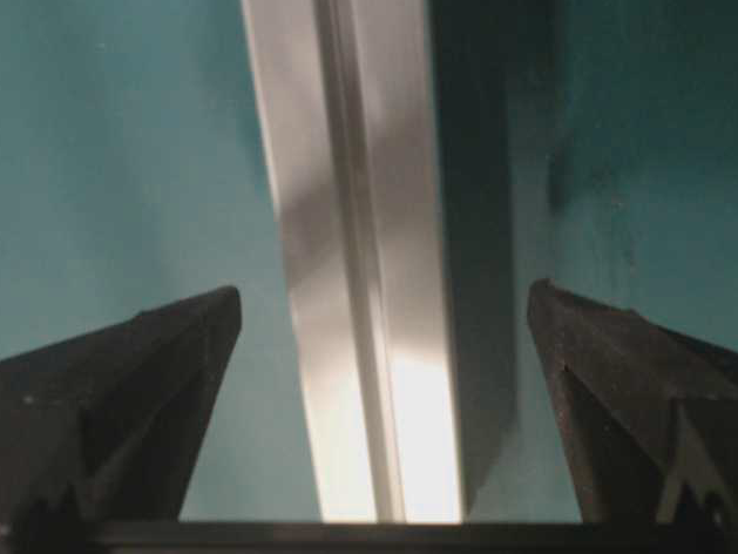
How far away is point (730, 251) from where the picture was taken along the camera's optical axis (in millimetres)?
173

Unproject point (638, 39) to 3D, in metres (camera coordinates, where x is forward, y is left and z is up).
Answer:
(0.157, -0.055, 0.049)

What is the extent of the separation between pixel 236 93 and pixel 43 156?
0.053 m

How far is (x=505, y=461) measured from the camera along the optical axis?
0.210 m

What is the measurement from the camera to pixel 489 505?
0.715ft

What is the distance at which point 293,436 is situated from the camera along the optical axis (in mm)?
216

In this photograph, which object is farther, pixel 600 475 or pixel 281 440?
pixel 281 440

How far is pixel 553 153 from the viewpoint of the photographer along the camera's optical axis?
0.171 metres

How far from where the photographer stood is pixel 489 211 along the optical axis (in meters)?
0.178

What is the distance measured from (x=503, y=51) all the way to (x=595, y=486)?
9.0 cm

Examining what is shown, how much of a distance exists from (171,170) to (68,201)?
1.18 inches

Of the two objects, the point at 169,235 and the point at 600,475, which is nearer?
the point at 600,475

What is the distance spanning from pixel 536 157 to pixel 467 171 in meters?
0.016

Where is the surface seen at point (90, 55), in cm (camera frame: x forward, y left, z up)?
(17.5, 6.4, 5.1)

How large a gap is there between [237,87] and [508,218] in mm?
69

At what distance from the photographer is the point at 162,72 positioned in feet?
0.574

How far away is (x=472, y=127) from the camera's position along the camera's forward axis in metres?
0.170

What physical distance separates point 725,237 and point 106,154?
0.146 metres

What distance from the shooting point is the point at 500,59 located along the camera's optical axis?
0.163 m

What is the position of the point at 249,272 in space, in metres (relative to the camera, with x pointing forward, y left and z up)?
(0.194, 0.031, 0.001)
